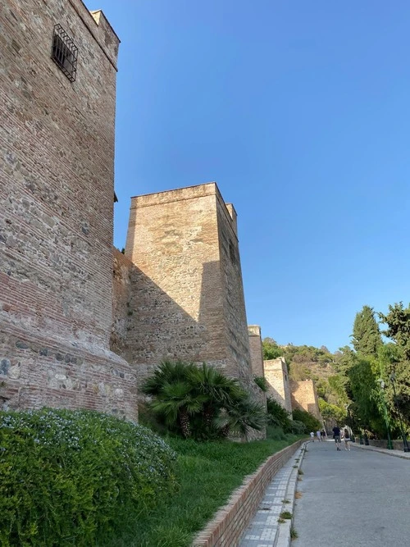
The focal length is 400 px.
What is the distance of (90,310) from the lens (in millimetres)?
7109

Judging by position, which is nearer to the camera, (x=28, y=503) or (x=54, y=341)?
(x=28, y=503)

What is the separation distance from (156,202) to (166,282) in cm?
378

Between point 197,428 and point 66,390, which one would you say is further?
point 197,428

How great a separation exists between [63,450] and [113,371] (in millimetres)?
3812

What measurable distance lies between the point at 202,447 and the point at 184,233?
8840mm

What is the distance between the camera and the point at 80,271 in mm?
7078

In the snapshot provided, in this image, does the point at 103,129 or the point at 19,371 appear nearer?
the point at 19,371

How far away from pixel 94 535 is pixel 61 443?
67 cm

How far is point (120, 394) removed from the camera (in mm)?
6664

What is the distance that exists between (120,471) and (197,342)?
10.2 meters

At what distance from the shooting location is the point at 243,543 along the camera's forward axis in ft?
13.7

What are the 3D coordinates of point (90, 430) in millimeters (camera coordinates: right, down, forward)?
(-994, 1368, 3473)

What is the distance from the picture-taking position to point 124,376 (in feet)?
22.7

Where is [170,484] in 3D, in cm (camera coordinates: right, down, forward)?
(-38, 228, 432)

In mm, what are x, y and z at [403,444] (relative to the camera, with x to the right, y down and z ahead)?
(8024, 6882, 16125)

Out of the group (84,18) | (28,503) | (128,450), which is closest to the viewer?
(28,503)

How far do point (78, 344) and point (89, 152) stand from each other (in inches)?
161

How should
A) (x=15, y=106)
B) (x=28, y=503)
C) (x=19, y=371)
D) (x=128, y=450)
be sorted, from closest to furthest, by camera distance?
1. (x=28, y=503)
2. (x=128, y=450)
3. (x=19, y=371)
4. (x=15, y=106)

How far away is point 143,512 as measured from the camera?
3479 mm

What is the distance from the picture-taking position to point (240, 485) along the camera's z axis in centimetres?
547

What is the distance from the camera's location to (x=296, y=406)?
54.4 metres

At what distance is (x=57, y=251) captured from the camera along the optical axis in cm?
656
